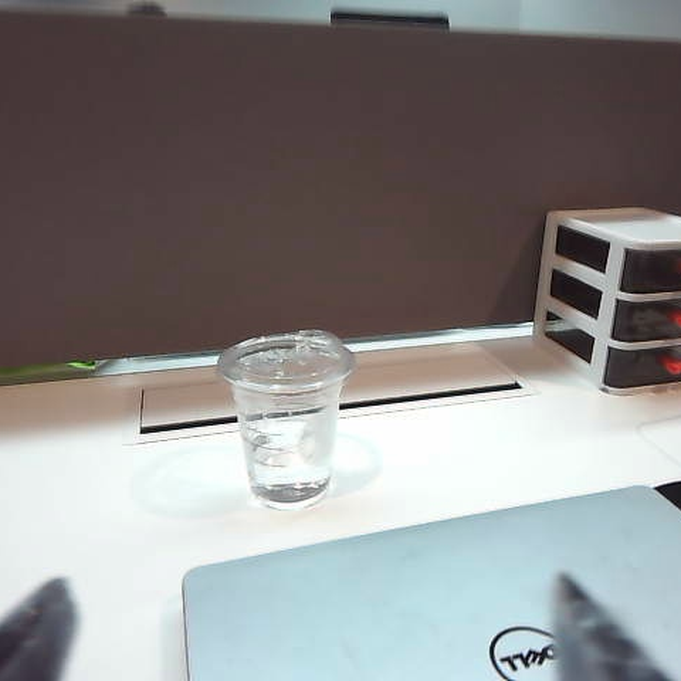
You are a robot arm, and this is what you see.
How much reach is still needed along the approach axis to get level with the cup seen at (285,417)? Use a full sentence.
Along the gripper's pointing direction, the cup seen at (285,417) lies ahead of the fingertips by 28.4 cm.
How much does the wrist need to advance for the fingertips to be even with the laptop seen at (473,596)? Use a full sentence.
Along where the gripper points, the separation between its tips and the laptop seen at (473,596) is 18.0 cm.
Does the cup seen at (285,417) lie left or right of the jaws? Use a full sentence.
To center on the cup seen at (285,417), the arm must translate left.
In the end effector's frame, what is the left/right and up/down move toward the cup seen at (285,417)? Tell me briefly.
Move 5.1 cm left and 17.1 cm down.
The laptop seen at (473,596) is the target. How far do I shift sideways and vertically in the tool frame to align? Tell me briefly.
Move 6.3 cm right and 21.6 cm down.
